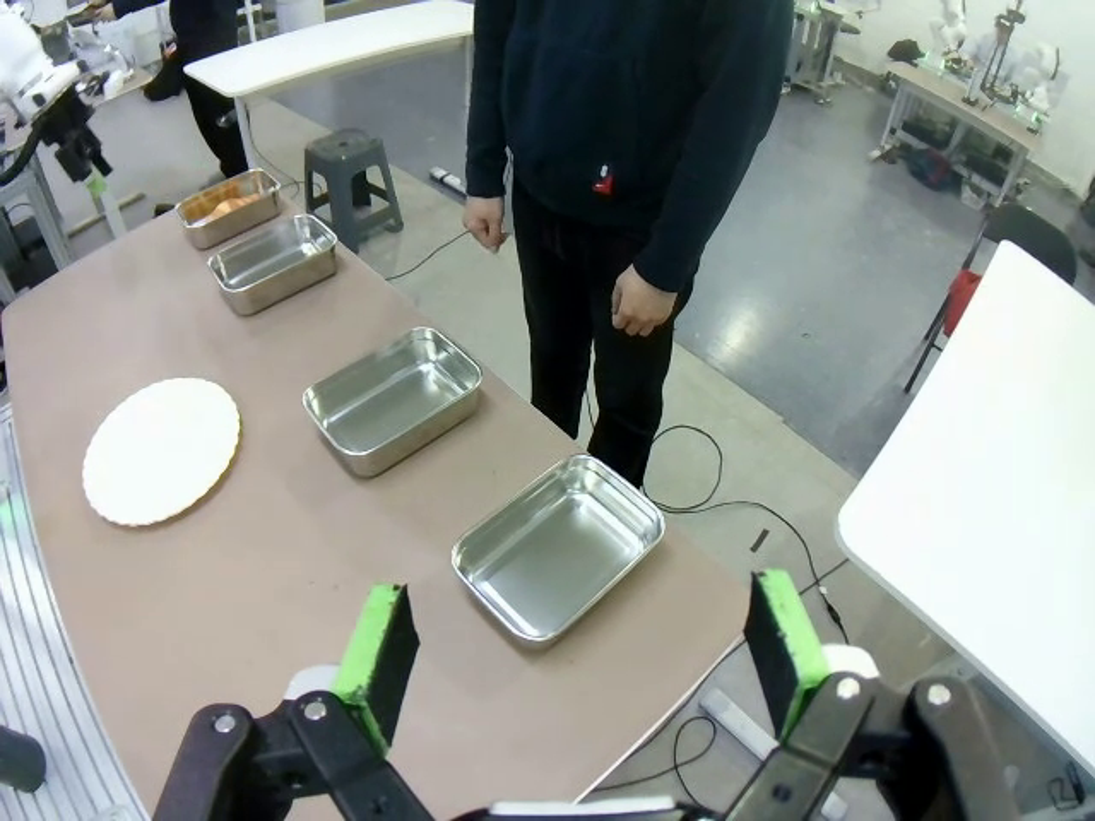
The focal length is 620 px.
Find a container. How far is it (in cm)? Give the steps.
Position in the image: (575, 531)
Edge pixels: (487, 609), (625, 481)
Apparent span = sqrt((625 - 487)**2 + (609 - 481)**2) = 188 px
True span ~ 18.5 cm
Distance = focal length * true span / apparent span = 620 * 18.5 / 188 = 61.0 cm
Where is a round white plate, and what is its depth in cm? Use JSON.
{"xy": [158, 454], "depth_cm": 64.7}
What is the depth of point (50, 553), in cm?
55.3
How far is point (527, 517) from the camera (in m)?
0.619
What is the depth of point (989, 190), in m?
3.115
